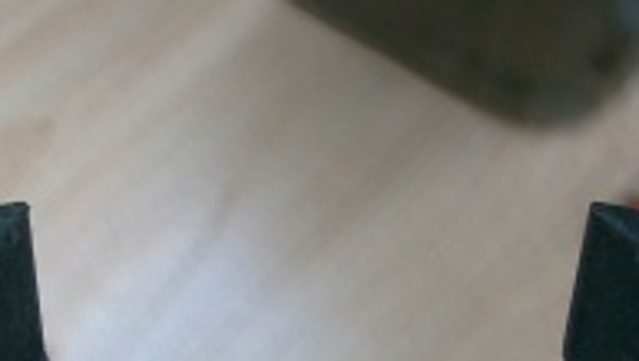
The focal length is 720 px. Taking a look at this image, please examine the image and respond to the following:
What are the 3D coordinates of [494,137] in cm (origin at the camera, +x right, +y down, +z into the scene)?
(4.9, -1.2, 21.2)

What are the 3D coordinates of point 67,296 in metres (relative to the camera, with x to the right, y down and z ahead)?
(-0.067, 0.031, 0.183)

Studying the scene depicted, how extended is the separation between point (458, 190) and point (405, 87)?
4.0 cm

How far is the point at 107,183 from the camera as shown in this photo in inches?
8.09

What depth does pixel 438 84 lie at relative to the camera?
22.4 centimetres

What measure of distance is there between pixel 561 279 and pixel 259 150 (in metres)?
0.09

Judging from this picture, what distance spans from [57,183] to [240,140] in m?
0.06

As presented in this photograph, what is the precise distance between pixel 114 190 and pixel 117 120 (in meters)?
0.03

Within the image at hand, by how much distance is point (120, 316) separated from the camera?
0.589ft

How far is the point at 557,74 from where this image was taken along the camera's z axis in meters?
0.22

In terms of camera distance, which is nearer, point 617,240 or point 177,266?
point 617,240

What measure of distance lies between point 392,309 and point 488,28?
98mm

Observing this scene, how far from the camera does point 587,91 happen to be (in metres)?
0.22

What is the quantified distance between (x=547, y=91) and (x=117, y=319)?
13.9 centimetres

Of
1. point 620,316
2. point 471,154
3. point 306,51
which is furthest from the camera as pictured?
point 306,51

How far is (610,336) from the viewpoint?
0.08 m

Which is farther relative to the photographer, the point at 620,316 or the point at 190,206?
the point at 190,206

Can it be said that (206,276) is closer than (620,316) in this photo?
No

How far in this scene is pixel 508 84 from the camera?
8.79 inches

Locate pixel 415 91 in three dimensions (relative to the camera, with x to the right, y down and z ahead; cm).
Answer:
(2.8, -2.6, 22.3)

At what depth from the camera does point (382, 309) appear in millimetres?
180

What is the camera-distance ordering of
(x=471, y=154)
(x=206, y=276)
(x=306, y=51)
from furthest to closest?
(x=306, y=51) → (x=471, y=154) → (x=206, y=276)

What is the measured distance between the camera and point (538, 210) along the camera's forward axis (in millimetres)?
197
